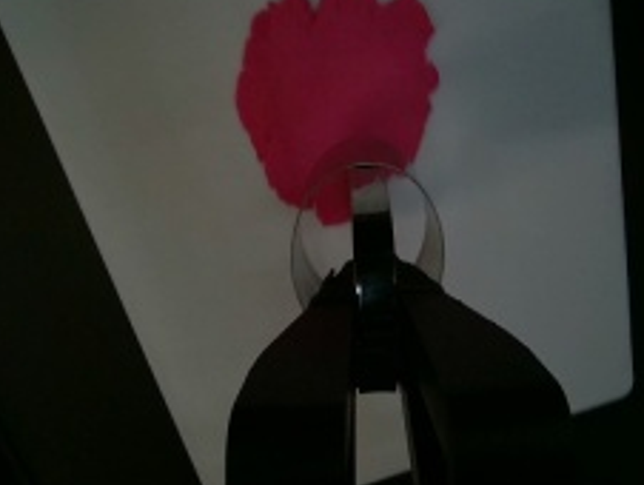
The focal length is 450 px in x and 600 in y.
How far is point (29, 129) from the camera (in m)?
0.216
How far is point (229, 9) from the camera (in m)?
0.204
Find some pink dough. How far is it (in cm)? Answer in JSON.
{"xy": [354, 69], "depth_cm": 21.3}
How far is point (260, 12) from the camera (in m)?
0.205
